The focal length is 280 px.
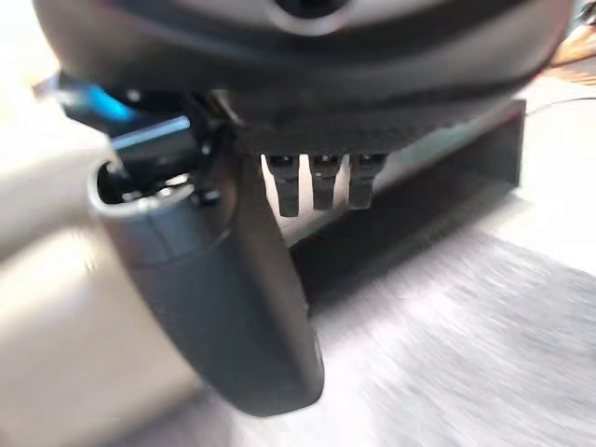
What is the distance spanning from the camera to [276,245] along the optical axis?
0.223 feet

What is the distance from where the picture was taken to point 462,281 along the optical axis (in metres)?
0.491

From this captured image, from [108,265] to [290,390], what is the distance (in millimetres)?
387

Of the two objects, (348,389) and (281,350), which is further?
(348,389)

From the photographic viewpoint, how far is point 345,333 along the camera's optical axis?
0.519 m

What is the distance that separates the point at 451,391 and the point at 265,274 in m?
0.431

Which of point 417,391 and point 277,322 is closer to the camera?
point 277,322

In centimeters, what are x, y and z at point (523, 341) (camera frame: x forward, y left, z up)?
(38.0, -30.9, -14.9)

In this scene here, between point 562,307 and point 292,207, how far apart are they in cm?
45.9

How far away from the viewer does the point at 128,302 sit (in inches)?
15.16

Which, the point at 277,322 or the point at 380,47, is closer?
the point at 380,47

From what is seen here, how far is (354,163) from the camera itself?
0.114 metres

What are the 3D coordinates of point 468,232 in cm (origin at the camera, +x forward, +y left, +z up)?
(56.7, -34.7, -0.1)

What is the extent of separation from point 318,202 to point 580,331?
430 mm

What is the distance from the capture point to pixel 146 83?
45mm

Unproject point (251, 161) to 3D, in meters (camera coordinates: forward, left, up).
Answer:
(0.062, 0.010, 0.016)

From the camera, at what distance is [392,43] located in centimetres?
4.0

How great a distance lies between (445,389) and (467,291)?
17.2 centimetres

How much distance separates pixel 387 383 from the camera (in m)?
0.421

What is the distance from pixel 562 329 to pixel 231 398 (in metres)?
0.485

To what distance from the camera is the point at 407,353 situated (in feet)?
1.447

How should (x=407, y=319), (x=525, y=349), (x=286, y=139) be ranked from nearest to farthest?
(x=286, y=139) < (x=525, y=349) < (x=407, y=319)

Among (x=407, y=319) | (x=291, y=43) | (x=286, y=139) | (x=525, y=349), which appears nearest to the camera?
(x=291, y=43)
